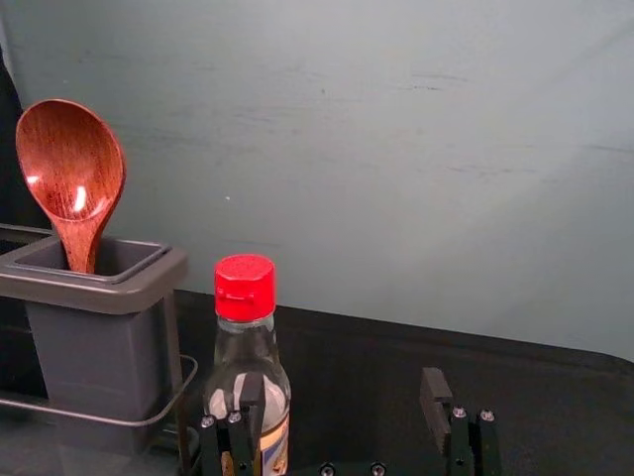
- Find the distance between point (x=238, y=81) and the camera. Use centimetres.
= 69
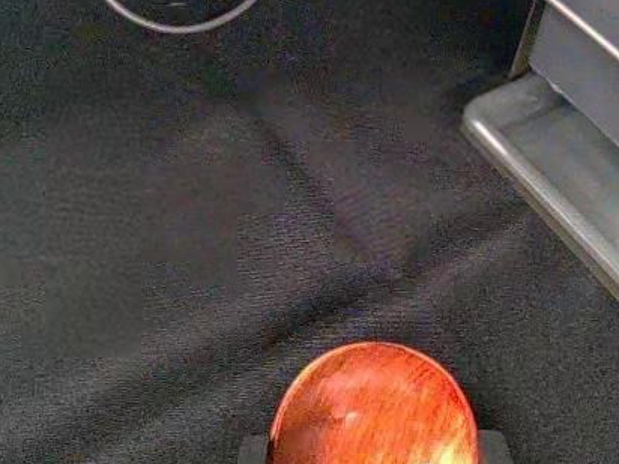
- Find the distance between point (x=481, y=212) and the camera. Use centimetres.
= 24
